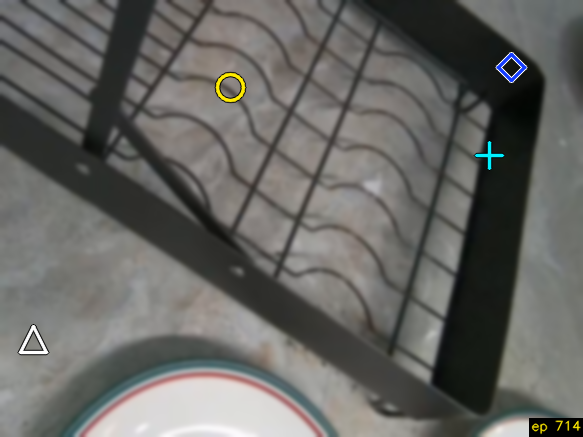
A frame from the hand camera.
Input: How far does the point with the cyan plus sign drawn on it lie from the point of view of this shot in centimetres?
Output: 42.7
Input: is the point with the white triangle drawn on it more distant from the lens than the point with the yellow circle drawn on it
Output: Nope.
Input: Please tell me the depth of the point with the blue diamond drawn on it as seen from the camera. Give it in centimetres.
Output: 43.1
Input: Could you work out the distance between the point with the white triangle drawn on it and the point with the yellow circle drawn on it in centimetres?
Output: 21.0
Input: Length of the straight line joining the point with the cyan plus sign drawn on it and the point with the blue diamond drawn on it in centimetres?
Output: 6.9
